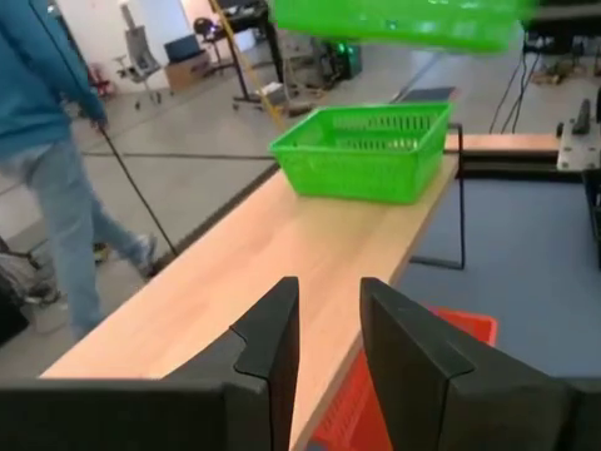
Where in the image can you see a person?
(0, 113)

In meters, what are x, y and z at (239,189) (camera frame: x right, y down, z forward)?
(-0.441, -0.257, 2.926)

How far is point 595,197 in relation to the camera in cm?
52.3

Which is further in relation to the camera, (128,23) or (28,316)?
(128,23)

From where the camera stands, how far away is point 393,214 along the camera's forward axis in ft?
1.147

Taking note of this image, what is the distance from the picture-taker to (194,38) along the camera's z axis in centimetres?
559.0

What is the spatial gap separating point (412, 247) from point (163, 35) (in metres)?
5.912

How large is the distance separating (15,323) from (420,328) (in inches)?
102.71

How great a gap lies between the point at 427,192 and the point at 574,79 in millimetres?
3813

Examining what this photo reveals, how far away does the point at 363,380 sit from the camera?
36.7 cm

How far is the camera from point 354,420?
13.63 inches

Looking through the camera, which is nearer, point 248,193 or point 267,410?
point 267,410

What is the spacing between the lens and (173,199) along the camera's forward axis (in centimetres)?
304.0

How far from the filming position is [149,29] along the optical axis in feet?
17.183

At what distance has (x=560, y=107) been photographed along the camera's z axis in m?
2.933

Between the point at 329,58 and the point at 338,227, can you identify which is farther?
the point at 329,58

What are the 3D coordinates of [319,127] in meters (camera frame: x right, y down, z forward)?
(0.021, -0.110, 0.457)

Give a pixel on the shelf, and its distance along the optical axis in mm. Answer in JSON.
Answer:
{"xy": [301, 262], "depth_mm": 322}

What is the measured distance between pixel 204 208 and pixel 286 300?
9.161 feet
